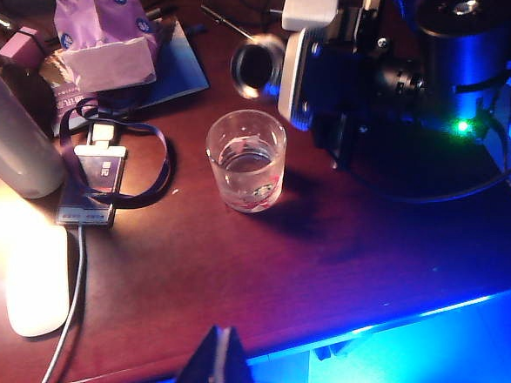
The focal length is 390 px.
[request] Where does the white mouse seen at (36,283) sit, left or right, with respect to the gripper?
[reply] left
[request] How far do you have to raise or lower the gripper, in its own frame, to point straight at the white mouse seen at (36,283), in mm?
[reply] down 209 mm
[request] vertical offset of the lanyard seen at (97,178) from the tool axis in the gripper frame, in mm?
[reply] down 150 mm
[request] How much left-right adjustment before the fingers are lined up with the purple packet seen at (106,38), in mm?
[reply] left 173 mm
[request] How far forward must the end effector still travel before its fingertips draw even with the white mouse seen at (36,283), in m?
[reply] 0.230 m
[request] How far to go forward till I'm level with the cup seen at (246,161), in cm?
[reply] 33.2 cm
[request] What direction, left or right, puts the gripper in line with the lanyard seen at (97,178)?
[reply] left
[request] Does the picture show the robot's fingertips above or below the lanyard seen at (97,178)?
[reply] below
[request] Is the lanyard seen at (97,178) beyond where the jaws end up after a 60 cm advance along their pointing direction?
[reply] no
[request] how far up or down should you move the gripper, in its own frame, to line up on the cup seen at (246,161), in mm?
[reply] down 123 mm
